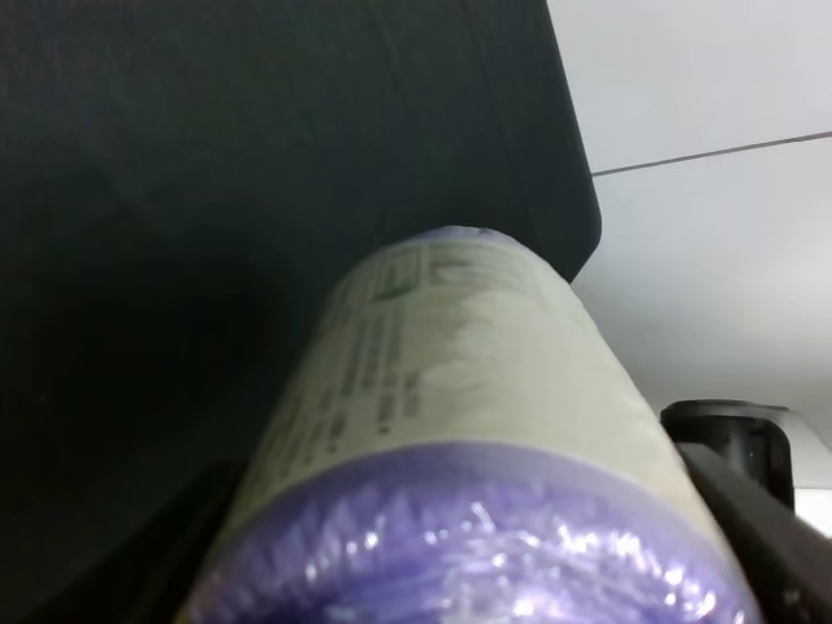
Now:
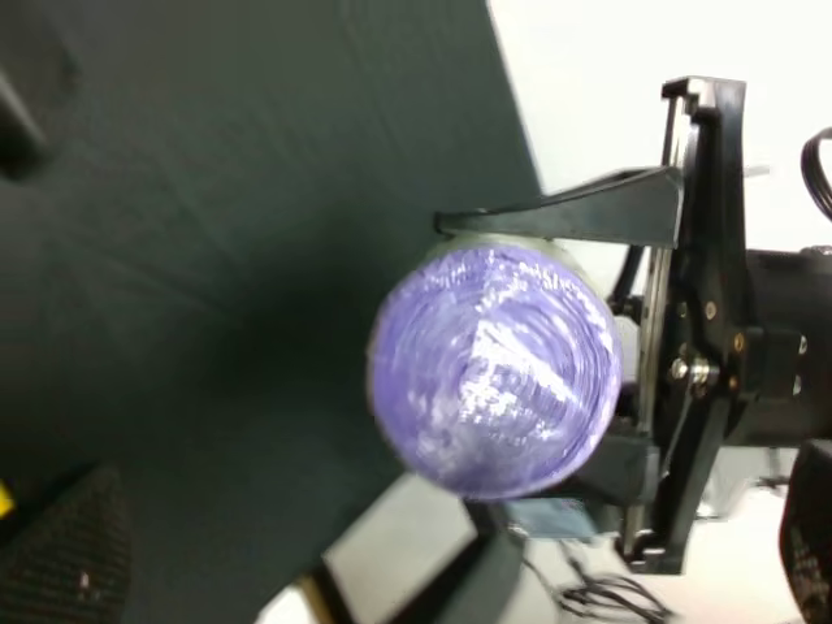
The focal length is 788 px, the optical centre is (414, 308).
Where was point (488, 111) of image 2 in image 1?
[518, 54]
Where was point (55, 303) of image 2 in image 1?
out of view
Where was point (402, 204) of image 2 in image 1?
[413, 178]
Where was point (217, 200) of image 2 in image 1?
[165, 191]
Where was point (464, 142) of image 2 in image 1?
[490, 95]
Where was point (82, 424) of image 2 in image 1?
out of view
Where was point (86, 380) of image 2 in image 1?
out of view
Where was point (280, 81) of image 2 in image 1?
[250, 26]
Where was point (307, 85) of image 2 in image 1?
[288, 30]
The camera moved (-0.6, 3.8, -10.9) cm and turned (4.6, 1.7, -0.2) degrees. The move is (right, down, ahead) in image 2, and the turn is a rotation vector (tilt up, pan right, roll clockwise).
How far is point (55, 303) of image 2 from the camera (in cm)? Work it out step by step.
In image 1: out of view, so can't triangulate
Estimated depth ≈ 36.9 cm
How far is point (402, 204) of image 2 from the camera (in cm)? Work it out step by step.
In image 1: (413, 178)
Lens distortion: small
Without the rotation = (413, 178) rotated by (-4.6, -1.7, 0.2) degrees = (390, 242)
Disparity in y = 242 − 204 = 38 px
Pixels from centre = 242 − 308 = -66 px
Depth = (focal length × move down − pixels from centre × move ahead) / disparity = (788 × 3.8 − (-66) × (-10.9)) / 38 = (2994.4 − 719.4) / 38 = 2275 / 38 = 59.9 cm
